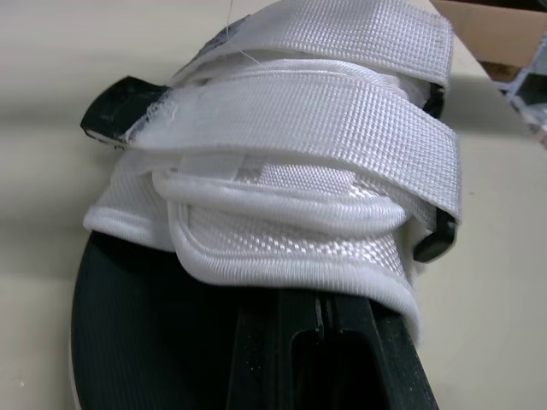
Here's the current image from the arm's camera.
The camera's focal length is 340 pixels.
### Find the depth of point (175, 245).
7.5 cm.

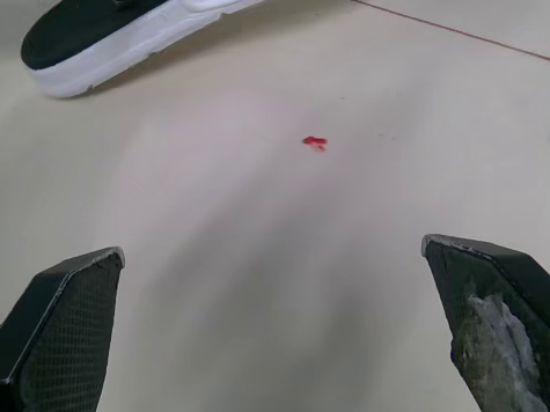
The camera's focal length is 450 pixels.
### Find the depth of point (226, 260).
21.2 cm.

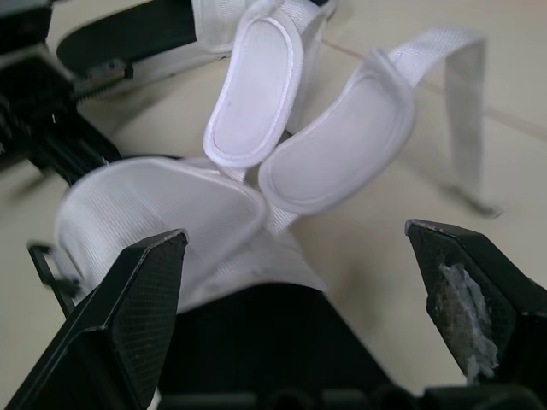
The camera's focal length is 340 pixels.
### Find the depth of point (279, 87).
16.2 cm.

